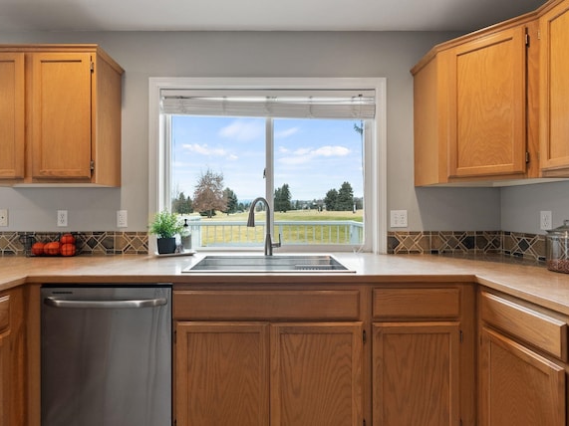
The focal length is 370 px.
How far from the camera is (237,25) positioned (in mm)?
2391

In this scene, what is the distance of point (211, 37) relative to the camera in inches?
97.0

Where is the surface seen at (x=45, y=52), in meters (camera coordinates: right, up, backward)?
(-1.35, 0.91, -2.06)

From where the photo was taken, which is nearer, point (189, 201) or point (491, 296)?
point (491, 296)

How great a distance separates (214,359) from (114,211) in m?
1.29

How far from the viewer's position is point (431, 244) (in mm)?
2520

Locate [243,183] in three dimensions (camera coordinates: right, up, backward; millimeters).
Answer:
(-286, 205, -2585)

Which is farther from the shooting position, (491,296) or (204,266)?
(204,266)

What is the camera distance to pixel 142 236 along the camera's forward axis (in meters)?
2.45

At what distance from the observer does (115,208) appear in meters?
2.45

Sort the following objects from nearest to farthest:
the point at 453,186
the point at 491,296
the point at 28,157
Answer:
1. the point at 491,296
2. the point at 28,157
3. the point at 453,186

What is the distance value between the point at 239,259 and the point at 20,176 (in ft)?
4.42

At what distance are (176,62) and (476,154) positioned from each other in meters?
1.93

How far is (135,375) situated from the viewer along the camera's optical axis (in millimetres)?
1727

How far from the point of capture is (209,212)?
2576mm

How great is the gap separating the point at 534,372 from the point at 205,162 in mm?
2099

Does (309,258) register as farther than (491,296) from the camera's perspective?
Yes

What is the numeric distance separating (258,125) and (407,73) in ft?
3.45

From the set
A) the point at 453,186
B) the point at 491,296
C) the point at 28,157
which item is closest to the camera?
the point at 491,296

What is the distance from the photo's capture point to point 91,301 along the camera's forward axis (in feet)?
5.65

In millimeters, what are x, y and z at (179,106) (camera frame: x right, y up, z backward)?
(-702, 711, -2470)

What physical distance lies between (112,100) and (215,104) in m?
0.65

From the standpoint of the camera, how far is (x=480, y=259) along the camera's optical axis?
226cm
